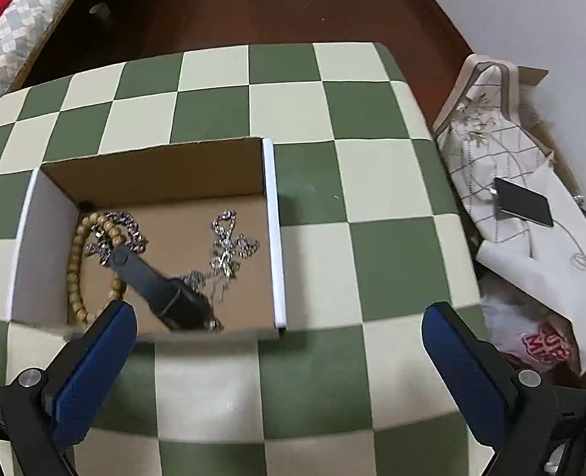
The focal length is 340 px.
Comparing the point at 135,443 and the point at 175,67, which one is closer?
the point at 135,443

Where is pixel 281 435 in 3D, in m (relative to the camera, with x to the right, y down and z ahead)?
(-0.006, 0.136, 0.209)

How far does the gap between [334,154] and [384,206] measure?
2.49 inches

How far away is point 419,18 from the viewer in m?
1.10

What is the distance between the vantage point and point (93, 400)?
75 millimetres

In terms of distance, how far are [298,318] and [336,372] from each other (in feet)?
0.15

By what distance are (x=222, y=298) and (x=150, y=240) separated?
76 millimetres

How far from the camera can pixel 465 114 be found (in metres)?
0.59

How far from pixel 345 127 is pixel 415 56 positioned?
934 millimetres

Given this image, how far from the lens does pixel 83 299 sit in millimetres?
234

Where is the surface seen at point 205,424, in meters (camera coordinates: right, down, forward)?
(-0.059, 0.131, 0.209)

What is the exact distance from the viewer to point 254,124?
30.2 cm

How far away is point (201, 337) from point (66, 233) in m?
0.15

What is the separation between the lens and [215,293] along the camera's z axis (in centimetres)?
24.4

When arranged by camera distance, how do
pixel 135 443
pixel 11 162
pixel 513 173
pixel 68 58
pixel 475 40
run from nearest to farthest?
pixel 135 443 → pixel 11 162 → pixel 513 173 → pixel 475 40 → pixel 68 58

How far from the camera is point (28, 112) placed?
1.010 ft

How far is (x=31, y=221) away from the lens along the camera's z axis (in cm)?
19.1

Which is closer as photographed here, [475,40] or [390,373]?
[390,373]

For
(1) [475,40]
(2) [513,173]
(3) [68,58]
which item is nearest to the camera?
(2) [513,173]

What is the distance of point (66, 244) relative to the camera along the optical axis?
23.8 centimetres

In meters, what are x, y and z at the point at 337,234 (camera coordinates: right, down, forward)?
(0.034, -0.003, 0.265)

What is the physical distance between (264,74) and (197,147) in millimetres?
163

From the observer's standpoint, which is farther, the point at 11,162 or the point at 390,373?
the point at 11,162
